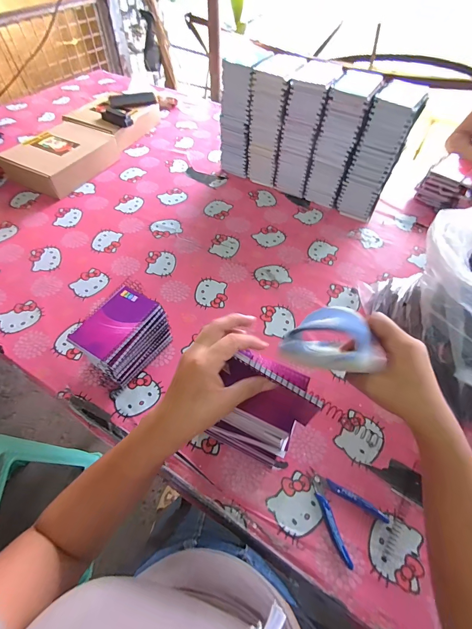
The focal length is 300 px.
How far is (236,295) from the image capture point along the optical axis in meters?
0.688

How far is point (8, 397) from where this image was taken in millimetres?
1395

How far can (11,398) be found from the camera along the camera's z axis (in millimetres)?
1387

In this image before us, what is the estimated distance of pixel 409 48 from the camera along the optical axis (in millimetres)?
1343

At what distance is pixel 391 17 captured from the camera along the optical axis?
51.17 inches

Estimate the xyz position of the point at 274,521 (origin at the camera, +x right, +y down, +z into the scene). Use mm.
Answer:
(56, 303, 442)

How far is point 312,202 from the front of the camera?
2.966 feet

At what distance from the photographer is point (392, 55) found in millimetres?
1397

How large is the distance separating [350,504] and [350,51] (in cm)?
186.5

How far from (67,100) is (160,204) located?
0.901 meters

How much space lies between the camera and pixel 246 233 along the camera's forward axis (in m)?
0.810

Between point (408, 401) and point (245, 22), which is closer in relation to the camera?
point (408, 401)

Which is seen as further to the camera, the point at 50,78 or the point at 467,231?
the point at 50,78

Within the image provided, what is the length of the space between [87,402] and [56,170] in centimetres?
68.4

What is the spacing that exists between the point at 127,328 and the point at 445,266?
519mm

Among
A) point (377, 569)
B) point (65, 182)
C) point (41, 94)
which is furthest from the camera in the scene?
point (41, 94)

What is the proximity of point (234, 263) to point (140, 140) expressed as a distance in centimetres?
67.2

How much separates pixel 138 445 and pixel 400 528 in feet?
1.331

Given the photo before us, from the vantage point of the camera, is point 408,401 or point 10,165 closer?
point 408,401

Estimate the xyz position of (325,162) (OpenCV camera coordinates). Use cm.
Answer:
(23.7, -40.2, 79.8)

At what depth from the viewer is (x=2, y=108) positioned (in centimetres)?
119.8

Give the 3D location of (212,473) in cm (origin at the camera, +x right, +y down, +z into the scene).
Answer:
(-3.7, 25.0, 47.4)

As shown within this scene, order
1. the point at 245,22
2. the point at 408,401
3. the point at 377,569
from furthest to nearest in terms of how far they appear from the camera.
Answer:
1. the point at 245,22
2. the point at 377,569
3. the point at 408,401
